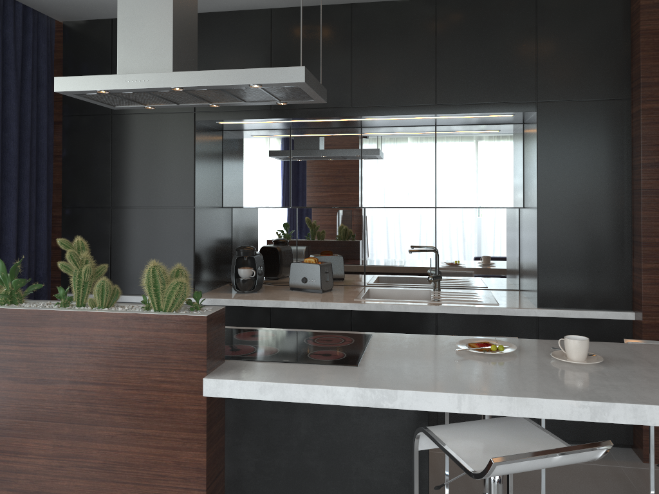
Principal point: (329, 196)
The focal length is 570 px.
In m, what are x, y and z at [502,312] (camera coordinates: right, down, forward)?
(0.97, 0.66, 3.19)

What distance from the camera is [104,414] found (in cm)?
200

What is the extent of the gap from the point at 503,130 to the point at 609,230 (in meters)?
0.93

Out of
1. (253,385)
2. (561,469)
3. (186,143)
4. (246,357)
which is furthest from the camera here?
(186,143)

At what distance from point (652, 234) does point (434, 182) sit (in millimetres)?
1313

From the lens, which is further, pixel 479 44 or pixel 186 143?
pixel 186 143

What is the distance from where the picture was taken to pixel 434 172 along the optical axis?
377 centimetres

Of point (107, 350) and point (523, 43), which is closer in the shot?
point (107, 350)

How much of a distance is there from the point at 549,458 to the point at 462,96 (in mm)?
2209

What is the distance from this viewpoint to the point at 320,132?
392 cm

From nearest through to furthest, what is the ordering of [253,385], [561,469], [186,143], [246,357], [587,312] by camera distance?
[253,385]
[246,357]
[561,469]
[587,312]
[186,143]

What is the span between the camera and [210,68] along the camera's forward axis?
3561 millimetres

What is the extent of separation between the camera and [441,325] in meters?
3.29

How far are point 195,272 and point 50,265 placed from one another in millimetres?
1012

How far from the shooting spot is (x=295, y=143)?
3.95m

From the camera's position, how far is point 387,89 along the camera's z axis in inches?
132

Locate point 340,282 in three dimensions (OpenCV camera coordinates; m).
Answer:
(0.08, 0.61, 4.07)

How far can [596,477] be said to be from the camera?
280cm

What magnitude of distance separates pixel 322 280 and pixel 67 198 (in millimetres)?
1750

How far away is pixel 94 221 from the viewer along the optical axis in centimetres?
369

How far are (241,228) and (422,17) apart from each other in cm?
197

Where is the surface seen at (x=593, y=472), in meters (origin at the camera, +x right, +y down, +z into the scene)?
(1.33, 1.39, 2.85)

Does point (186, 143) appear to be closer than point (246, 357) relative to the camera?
No
